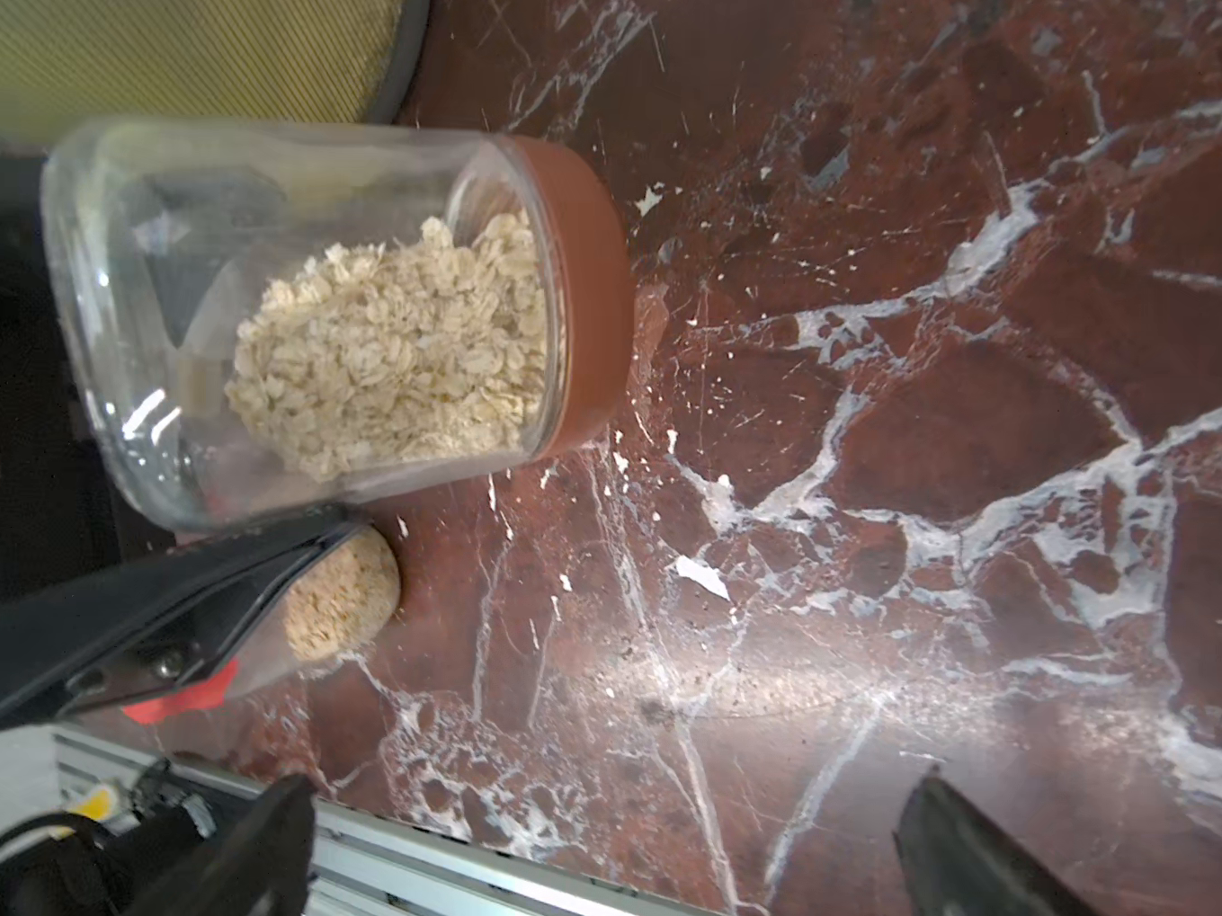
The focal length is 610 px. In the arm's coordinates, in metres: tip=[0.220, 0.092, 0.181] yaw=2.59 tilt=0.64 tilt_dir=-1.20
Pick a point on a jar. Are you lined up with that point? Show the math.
Jar: pixel (350, 379)
Going straight down, the gripper lands at: (830, 554)
Error right in the picture ≈ -0.067 m
Error up in the picture ≈ 0.062 m
Picture right, in the arm's axes = (cos(yaw), sin(yaw)) = (cos(2.59), sin(2.59)) = (-0.852, 0.524)
Picture up, in the arm's axes = (-sin(yaw), cos(yaw)) = (-0.524, -0.852)
Move = error right * picture right + error up * picture up = -0.067 * (-0.852, 0.524) + 0.062 * (-0.524, -0.852) = (0.025, -0.088) m
Target = tip + move = (0.220, 0.092) + (0.025, -0.088) = (0.245, 0.004) m
Distance to move = sqrt(0.025^2 + (-0.088)^2) = 0.091 m
Lined up (within 0.02 m)? 0.091 >= 0.02, so no
